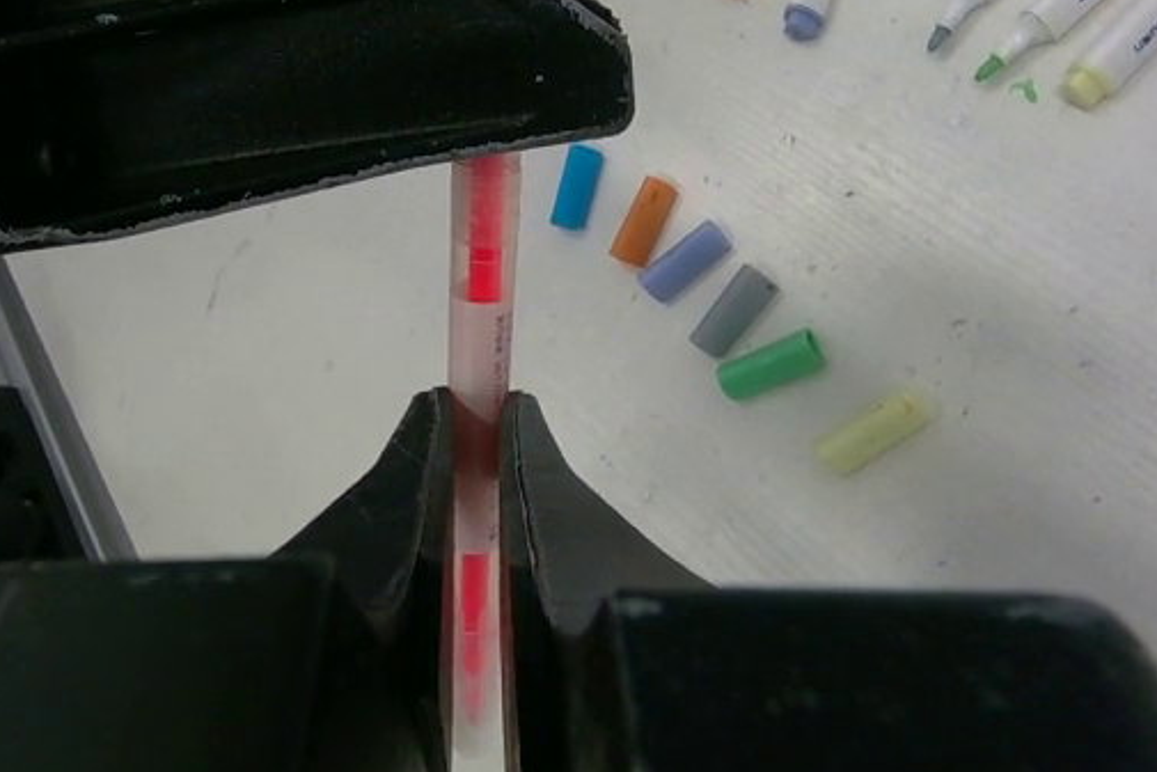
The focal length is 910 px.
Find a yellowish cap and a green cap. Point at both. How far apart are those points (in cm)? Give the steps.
Yellowish cap: at (1089, 88), depth ≈ 23.8 cm
Green cap: at (793, 358), depth ≈ 26.5 cm
Difference across the image ≈ 10.3 cm
Depth difference = 26.5 - 23.8 = 2.7 cm
Total distance = √(difference across the image² + depth difference²) = √(10.3² + 2.7²) = 10.6 cm
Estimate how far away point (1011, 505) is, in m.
0.230
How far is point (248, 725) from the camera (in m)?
0.030
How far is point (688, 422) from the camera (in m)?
0.288
